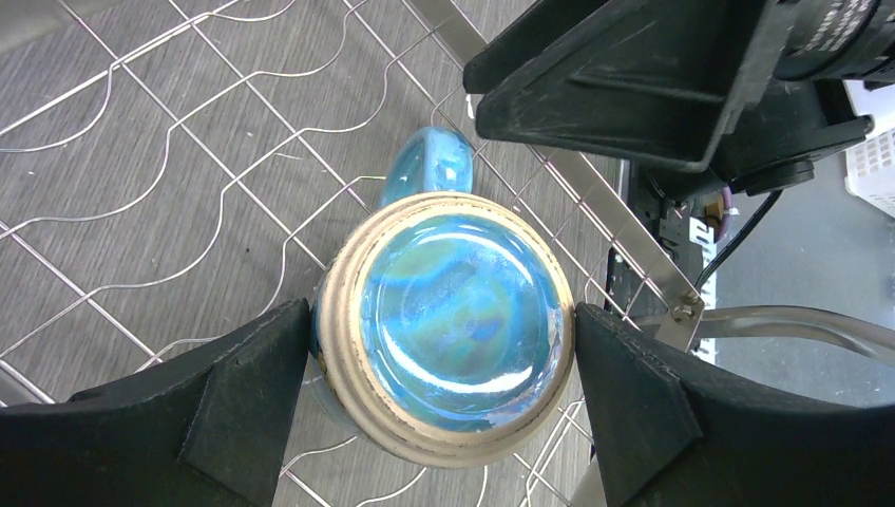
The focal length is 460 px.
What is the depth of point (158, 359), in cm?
23.7
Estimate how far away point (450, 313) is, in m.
0.135
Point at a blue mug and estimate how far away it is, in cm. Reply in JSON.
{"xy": [459, 338], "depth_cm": 13.3}
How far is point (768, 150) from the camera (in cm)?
30.7
